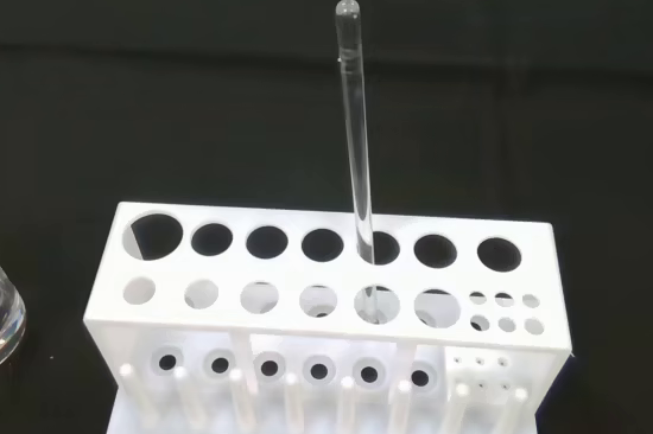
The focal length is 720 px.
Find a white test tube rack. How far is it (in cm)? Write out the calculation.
Location: (239, 353)
Edges: (86, 325), (570, 347)
Apparent span = sqrt((570 - 86)^2 + (347 - 325)^2) = 484 px
Real span: about 22.6 cm
Depth = focal length * real span / apparent span = 720 * 22.6 / 484 = 33.6 cm
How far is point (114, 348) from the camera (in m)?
0.369
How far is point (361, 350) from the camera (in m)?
0.419
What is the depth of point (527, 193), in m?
0.495
